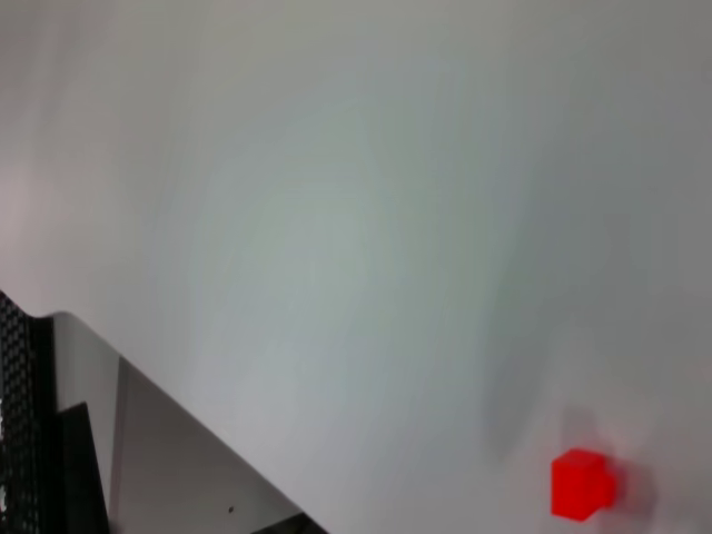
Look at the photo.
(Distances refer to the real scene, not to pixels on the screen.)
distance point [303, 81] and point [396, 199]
7 centimetres

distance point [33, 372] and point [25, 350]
3 centimetres

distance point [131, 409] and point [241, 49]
59 centimetres

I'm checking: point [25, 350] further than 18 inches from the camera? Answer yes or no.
yes

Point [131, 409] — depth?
78 centimetres

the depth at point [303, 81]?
27 centimetres

